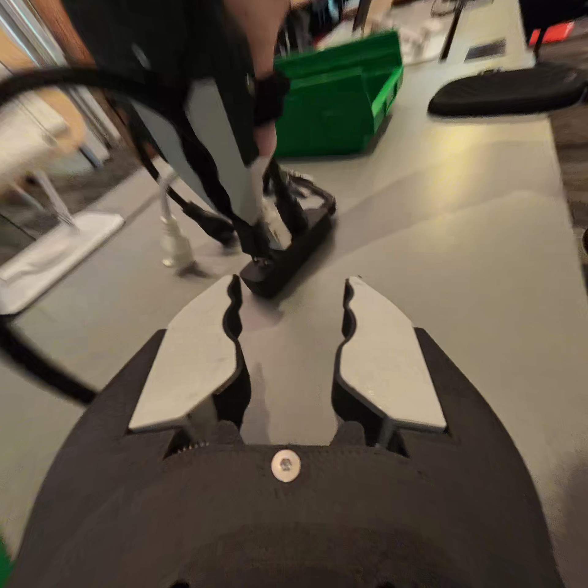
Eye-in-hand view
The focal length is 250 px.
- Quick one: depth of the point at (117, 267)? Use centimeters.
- About 35.4 centimeters from the camera.
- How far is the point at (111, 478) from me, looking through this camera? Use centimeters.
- Depth: 5.2 centimeters.
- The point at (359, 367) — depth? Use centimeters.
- Depth: 7.5 centimeters.
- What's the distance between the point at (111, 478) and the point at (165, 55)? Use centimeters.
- roughly 15.7 centimeters
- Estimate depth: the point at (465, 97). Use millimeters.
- About 370 millimeters from the camera.
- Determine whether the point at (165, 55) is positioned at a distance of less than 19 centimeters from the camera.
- yes
